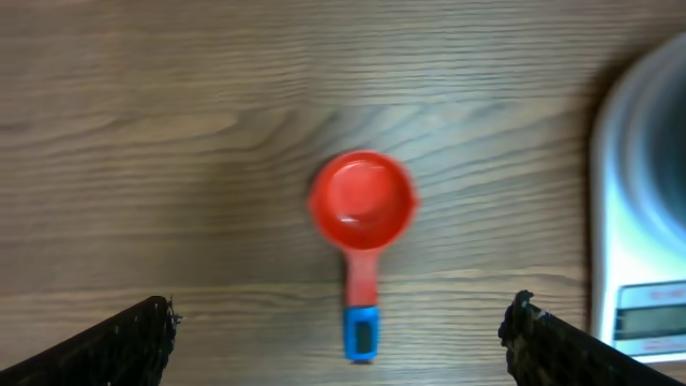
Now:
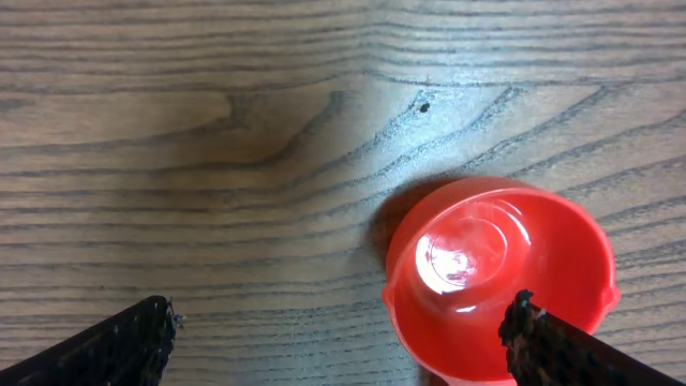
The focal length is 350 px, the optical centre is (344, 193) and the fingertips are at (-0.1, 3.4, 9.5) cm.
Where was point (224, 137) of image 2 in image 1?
[233, 136]
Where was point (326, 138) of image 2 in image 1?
[285, 135]
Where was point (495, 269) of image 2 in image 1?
[371, 201]
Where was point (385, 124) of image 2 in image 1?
[316, 127]
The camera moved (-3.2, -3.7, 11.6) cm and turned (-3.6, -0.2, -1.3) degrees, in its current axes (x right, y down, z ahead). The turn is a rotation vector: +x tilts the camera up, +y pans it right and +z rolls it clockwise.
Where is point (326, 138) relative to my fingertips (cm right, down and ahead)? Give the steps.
Match in image 1: (285, 135)
Lens distortion: small
Corrected for the turn = (285, 135) rotated by (3.6, 0.2, 1.3) degrees = (287, 111)
Disparity in x = 287 - 326 = -39 px
Pixels from centre = 287 - 344 = -57 px
Depth = (focal length * move right - pixels from centre * move ahead) / disparity = (350 * (-3.2) - (-57) * 11.6) / (-39) = (-1120 - (-661.2)) / (-39) = -458.8 / (-39) = 11.8 cm
Right of the camera = (x - centre x) * depth / focal length = (326 - 344) * 11.8 / 350 = -0.6 cm
Down from the camera = (y - centre y) * depth / focal length = (138 - 193) * 11.8 / 350 = -1.9 cm
From the fingertips = (right, down, depth) - fingertips = (-0.6, -1.9, 11.8) - (-0.1, 3.4, 9.5) = (-0.5, -5.3, 2.3) cm
Between the fingers? no
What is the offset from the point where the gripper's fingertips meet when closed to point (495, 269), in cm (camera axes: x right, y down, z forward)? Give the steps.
Match in image 1: (371, 201)
Lens distortion: small
Corrected for the turn = (371, 201) rotated by (3.6, 0.2, 1.3) degrees = (372, 180)
Disparity in x = 372 - 495 = -123 px
Pixels from centre = 372 - 344 = 28 px
Depth = (focal length * move right - pixels from centre * move ahead) / disparity = (350 * (-3.2) - 28 * 11.6) / (-123) = (-1120 - 324.8) / (-123) = -1444.8 / (-123) = 11.7 cm
Right of the camera = (x - centre x) * depth / focal length = (495 - 344) * 11.7 / 350 = 5.0 cm
Down from the camera = (y - centre y) * depth / focal length = (269 - 193) * 11.7 / 350 = 2.5 cm
From the fingertips = (right, down, depth) - fingertips = (5.0, 2.5, 11.7) - (-0.1, 3.4, 9.5) = (5.1, -0.9, 2.2) cm
Between the fingers? no
